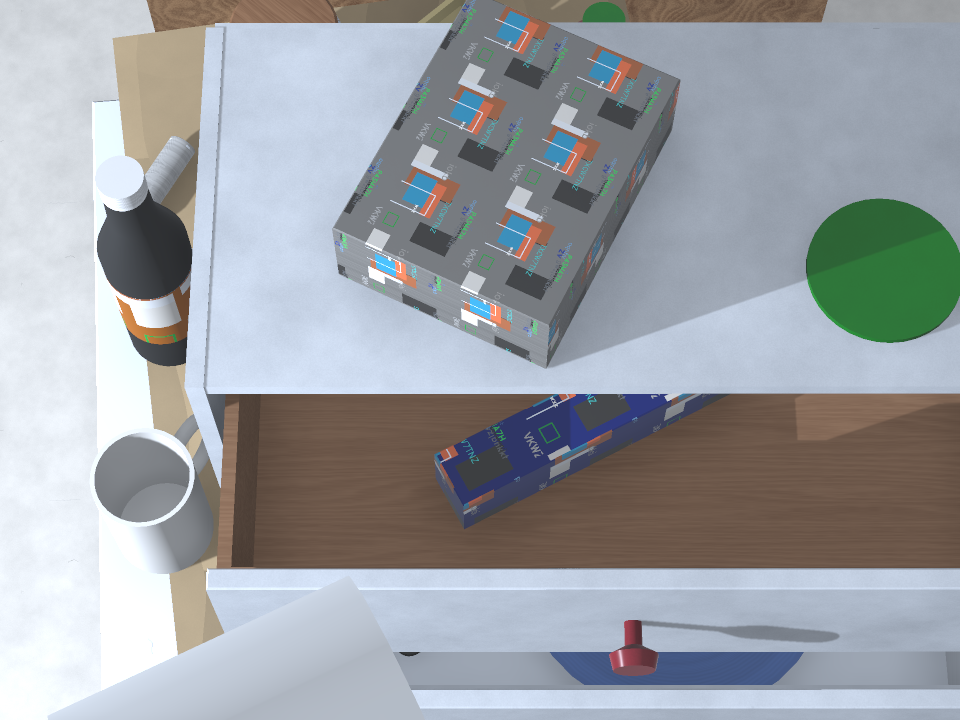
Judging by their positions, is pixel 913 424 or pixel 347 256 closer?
pixel 347 256

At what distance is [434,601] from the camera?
1126 millimetres

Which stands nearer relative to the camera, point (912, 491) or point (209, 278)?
point (209, 278)

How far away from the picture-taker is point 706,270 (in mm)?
1163

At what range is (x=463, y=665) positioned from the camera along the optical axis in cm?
137.0

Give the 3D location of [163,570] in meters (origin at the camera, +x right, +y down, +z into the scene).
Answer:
(-0.215, 0.143, 1.401)

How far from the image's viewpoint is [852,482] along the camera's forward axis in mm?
1265

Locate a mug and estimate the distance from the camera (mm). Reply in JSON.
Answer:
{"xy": [149, 492], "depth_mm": 1427}

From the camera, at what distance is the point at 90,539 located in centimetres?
240.5

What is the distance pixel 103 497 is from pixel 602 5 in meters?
0.480

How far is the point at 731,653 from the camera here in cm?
136.4

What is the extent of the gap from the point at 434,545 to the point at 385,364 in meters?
0.157

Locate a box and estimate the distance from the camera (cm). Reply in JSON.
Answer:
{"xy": [550, 446], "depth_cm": 122.7}

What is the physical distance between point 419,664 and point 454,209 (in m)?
0.384

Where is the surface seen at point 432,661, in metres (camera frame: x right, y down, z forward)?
(-0.032, 0.201, 1.371)

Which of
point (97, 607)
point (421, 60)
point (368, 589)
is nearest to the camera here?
point (368, 589)

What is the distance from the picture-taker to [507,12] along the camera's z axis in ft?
3.807

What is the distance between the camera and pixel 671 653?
1.368 meters

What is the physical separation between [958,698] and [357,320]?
16.77 inches
